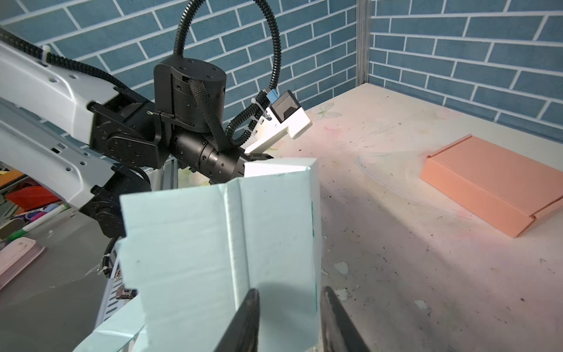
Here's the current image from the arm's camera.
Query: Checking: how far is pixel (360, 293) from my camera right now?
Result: 0.269 m
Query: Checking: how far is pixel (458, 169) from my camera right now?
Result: 0.321 m
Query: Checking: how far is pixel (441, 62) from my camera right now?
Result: 0.520 m
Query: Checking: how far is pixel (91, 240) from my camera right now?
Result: 0.464 m
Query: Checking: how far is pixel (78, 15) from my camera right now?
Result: 0.420 m
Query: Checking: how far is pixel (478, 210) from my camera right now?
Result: 0.300 m
